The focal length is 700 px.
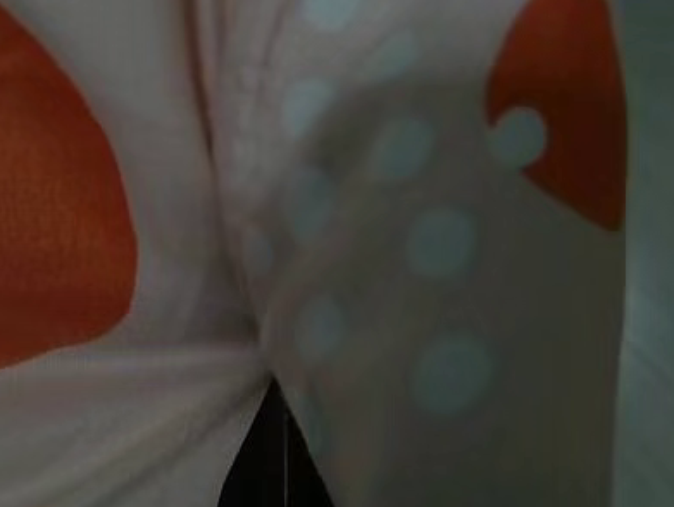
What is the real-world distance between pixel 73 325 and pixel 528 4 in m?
0.071

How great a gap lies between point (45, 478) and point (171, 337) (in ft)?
0.087

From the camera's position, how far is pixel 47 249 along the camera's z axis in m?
0.089

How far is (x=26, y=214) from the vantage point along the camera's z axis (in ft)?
0.285

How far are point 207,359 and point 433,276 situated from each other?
43mm

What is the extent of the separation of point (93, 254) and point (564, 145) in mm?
60

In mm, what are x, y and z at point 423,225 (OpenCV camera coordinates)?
(9, -3, 71)

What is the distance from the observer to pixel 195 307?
3.82 inches

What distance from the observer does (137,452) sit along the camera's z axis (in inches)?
3.82

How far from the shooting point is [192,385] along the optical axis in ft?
0.324

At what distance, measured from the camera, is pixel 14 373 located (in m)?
0.098

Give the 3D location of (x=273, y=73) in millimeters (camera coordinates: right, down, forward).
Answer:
(-7, -20, 77)

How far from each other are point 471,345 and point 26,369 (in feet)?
0.216

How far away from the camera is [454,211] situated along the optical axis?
0.070 metres

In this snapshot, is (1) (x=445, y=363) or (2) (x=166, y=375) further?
(2) (x=166, y=375)

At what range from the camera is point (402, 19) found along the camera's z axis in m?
0.073

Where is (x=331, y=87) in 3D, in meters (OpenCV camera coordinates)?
(-0.001, -0.018, 0.076)

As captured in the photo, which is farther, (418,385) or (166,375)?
(166,375)

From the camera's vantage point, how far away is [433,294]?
69mm
